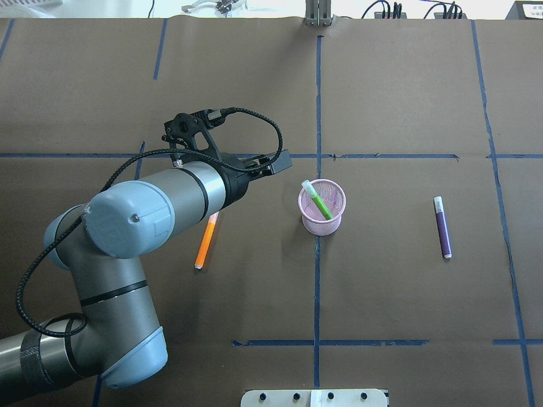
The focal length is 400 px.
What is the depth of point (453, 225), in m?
0.843
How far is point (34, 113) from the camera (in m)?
0.931
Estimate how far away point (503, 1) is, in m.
1.205
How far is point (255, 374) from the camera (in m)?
0.735
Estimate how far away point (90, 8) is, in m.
1.189
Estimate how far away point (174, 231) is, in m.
0.438
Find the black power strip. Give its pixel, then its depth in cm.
(386, 13), 113.3 cm
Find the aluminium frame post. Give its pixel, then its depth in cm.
(318, 12), 99.2 cm
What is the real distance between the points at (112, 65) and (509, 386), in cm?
113.4
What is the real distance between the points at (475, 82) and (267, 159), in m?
0.650
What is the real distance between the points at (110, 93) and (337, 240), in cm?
65.1
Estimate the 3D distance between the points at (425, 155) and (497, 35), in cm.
41.2
